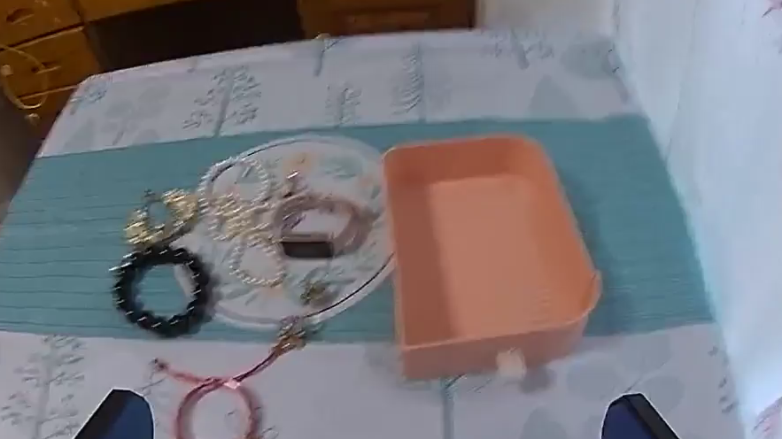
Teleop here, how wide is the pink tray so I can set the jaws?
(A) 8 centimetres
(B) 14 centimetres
B
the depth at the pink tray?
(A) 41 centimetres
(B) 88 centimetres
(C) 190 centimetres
A
